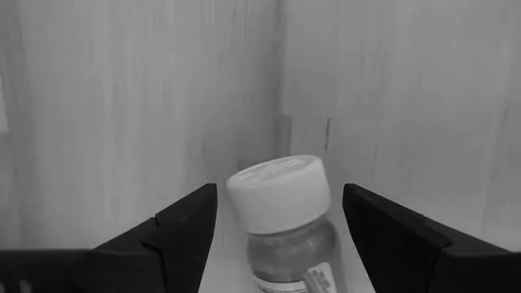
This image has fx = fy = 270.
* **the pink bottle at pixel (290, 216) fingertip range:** 1.9 cm
